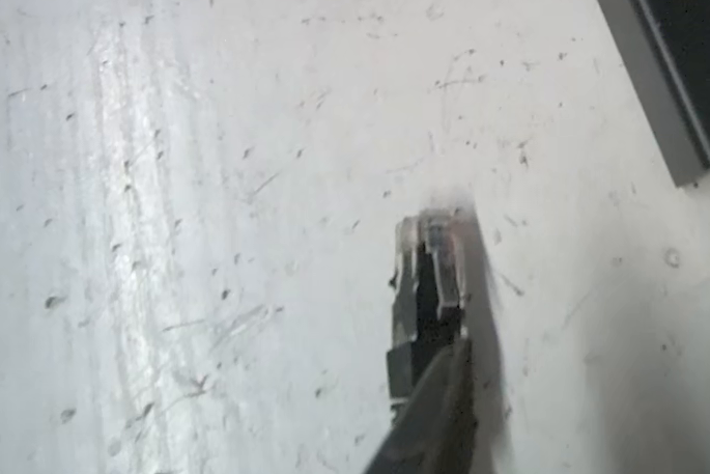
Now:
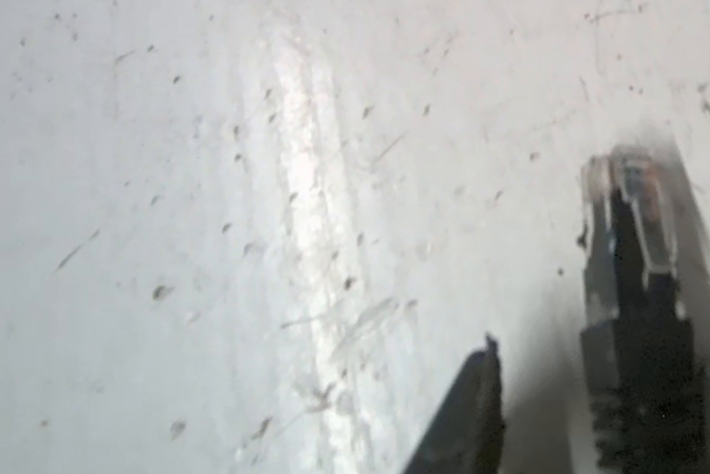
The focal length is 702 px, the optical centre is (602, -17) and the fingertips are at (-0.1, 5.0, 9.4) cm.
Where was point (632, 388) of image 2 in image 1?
[420, 394]
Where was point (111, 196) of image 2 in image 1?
[3, 218]
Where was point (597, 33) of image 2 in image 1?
[444, 97]
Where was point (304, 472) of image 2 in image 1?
[180, 444]
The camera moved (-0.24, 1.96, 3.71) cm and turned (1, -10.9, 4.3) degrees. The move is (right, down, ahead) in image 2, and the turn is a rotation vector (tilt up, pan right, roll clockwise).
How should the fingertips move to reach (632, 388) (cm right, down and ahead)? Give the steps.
Same point in image 1: (420, 394)
Lens distortion: small, but non-square pixels can throw off triangulation
Depth ≈ 9.0 cm
Right of the camera ≈ 0.4 cm
Down from the camera ≈ 4.9 cm
From the fingertips = (right, down, depth) − fingertips = (0.4, 4.9, 9.0) − (-0.1, 5.0, 9.4) = (0.5, -0.1, -0.4) cm
Would the fingertips close on that exact spot? yes
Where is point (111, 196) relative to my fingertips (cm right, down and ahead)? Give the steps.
Same point in image 1: (3, 218)
Lens distortion: small
Without the rotation = (3, 218) rotated by (-1, 10.9, -4.3) degrees = (217, 236)
Parallax in x = 217 − 111 = 106 px
Pixels from centre = 217 − 602 = -385 px
Depth = (focal length × move right − pixels from centre × move ahead) / parallax = (702 × (-0.24) − (-385) × 3.71) / 106 = (-168.48 − (-1428.35)) / 106 = 1259.87 / 106 = 11.9 cm
Right of the camera ≈ -8.4 cm
Down from the camera ≈ 3.4 cm
From the fingertips = (right, down, depth) − fingertips = (-8.4, 3.4, 11.9) − (-0.1, 5.0, 9.4) = (-8.3, -1.6, 2.5) cm
Would the fingertips close on that exact spot? no
